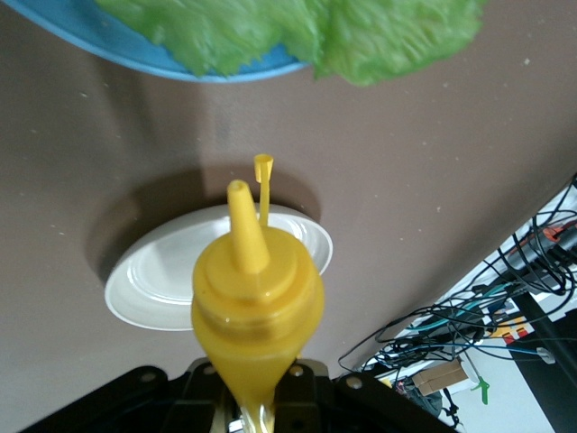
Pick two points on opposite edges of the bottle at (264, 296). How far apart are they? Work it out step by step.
True size ≈ 4.3 cm
Edges: (195, 267), (320, 320)
Size in pixels = √((320 - 195)² + (320 - 267)²) = 136 px
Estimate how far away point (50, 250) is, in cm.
25.0
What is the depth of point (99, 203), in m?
0.229
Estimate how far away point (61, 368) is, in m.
0.423
